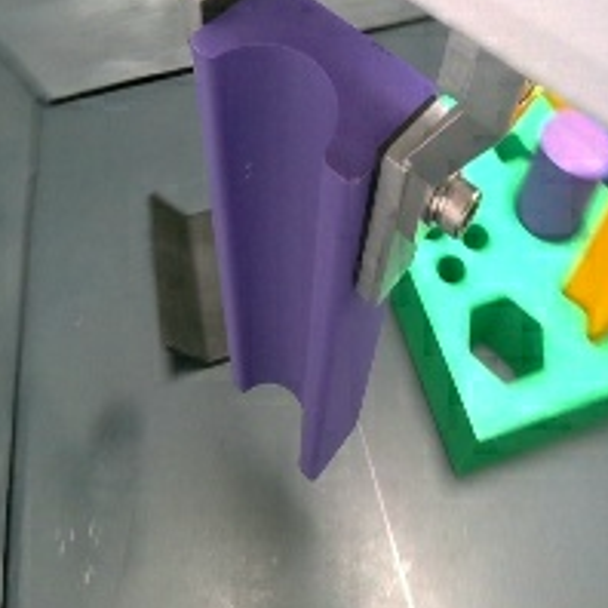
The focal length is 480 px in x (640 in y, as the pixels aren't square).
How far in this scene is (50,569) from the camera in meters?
0.306

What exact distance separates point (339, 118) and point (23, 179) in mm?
427

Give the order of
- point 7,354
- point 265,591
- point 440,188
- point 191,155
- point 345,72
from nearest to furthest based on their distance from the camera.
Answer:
point 440,188 < point 345,72 < point 265,591 < point 7,354 < point 191,155

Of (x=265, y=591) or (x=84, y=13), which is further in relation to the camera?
(x=84, y=13)

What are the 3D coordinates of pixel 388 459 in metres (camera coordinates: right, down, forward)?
(0.058, 0.081, 0.343)

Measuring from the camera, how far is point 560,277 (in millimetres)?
351

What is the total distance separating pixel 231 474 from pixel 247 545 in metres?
0.038

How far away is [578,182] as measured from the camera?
12.93 inches

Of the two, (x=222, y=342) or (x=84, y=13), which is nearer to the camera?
(x=222, y=342)

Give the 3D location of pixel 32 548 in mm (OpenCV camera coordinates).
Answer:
(-182, 123, 311)

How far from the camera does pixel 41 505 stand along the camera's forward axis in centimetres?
32.3

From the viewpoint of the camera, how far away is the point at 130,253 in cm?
42.0

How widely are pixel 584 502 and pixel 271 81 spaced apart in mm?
309

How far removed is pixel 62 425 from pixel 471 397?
289 mm

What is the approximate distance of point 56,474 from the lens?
0.333 meters

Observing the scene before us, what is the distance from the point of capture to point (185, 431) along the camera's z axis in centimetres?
34.9

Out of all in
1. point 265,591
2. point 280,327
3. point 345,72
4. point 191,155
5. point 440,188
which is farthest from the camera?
point 191,155

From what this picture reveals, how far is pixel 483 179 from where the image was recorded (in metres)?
0.392

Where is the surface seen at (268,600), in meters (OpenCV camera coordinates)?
(-0.022, 0.139, 0.302)

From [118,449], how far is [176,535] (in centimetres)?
6.6

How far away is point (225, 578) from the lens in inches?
12.09

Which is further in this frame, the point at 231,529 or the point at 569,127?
the point at 569,127

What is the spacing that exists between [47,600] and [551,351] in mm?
347
